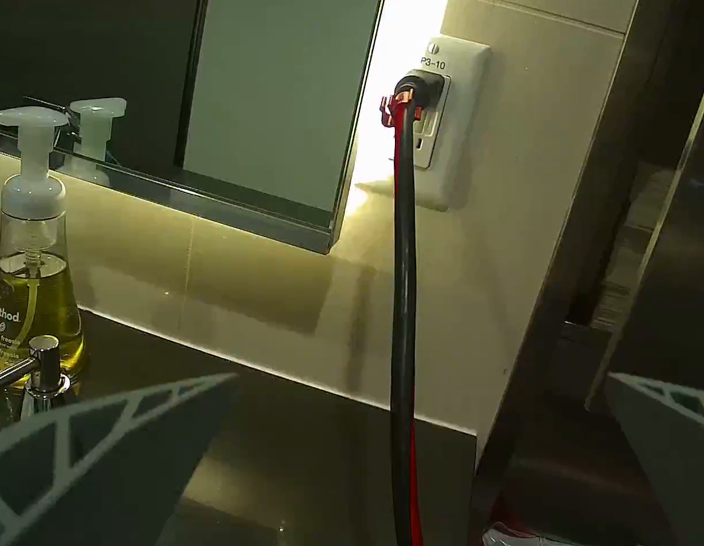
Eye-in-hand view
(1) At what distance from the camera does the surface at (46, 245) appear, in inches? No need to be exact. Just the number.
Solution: 16
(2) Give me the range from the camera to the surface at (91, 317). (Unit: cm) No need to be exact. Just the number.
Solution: 52
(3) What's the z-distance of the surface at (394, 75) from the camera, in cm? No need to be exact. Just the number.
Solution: 38
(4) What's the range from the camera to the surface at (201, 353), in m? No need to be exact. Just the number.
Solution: 0.51
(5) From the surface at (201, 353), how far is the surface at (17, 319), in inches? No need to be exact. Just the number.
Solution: 6
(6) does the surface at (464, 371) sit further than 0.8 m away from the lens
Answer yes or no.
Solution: No.
